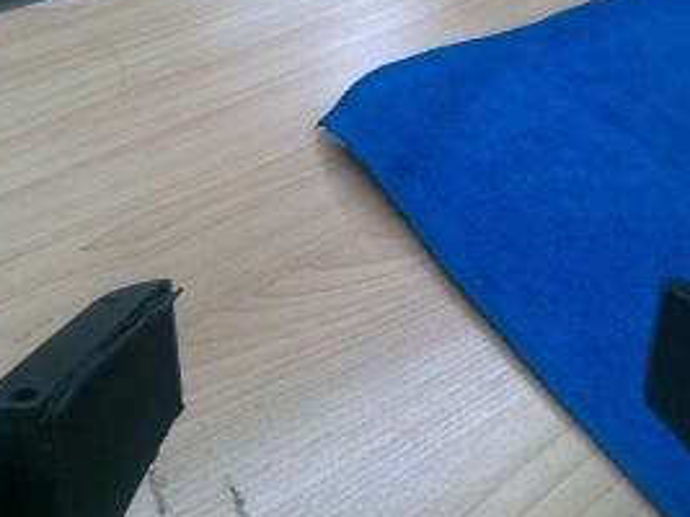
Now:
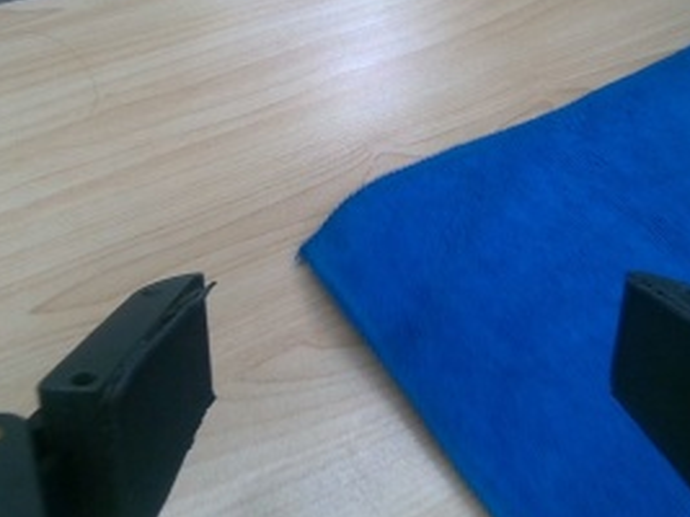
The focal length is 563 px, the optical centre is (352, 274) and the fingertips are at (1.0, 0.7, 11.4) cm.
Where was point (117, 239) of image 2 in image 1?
[149, 190]
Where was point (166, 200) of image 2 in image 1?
[189, 158]
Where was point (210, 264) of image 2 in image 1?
[227, 208]
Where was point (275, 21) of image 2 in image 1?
[276, 6]
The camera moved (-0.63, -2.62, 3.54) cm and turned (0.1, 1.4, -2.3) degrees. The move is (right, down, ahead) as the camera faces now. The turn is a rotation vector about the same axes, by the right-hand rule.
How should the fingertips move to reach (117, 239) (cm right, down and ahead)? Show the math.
Match in image 1: (149, 190)
Lens distortion: small
Corrected for the turn = (149, 190) rotated by (-0.1, -1.4, 2.3) degrees = (137, 182)
Disparity in y = 182 - 239 = -57 px
Pixels from centre = 182 - 274 = -92 px
Depth = (focal length * move down - pixels from centre * move ahead) / disparity = (563 * (-2.62) - (-92) * 3.54) / (-57) = (-1475.06 - (-325.68)) / (-57) = -1149.38 / (-57) = 20.2 cm
Right of the camera = (x - centre x) * depth / focal length = (117 - 352) * 20.2 / 563 = -8.4 cm
Down from the camera = (y - centre y) * depth / focal length = (239 - 274) * 20.2 / 563 = -1.3 cm
From the fingertips = (right, down, depth) - fingertips = (-8.4, -1.3, 20.2) - (1.0, 0.7, 11.4) = (-9.4, -2.0, 8.8) cm
Between the fingers? no
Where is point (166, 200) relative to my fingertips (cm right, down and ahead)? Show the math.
Match in image 1: (189, 158)
Lens distortion: small
Corrected for the turn = (189, 158) rotated by (-0.1, -1.4, 2.3) degrees = (179, 151)
Disparity in y = 151 - 200 = -49 px
Pixels from centre = 151 - 274 = -123 px
Depth = (focal length * move down - pixels from centre * move ahead) / disparity = (563 * (-2.62) - (-123) * 3.54) / (-49) = (-1475.06 - (-435.42)) / (-49) = -1039.64 / (-49) = 21.2 cm
Right of the camera = (x - centre x) * depth / focal length = (166 - 352) * 21.2 / 563 = -7.0 cm
Down from the camera = (y - centre y) * depth / focal length = (200 - 274) * 21.2 / 563 = -2.8 cm
From the fingertips = (right, down, depth) - fingertips = (-7.0, -2.8, 21.2) - (1.0, 0.7, 11.4) = (-8.0, -3.5, 9.8) cm
Between the fingers? no
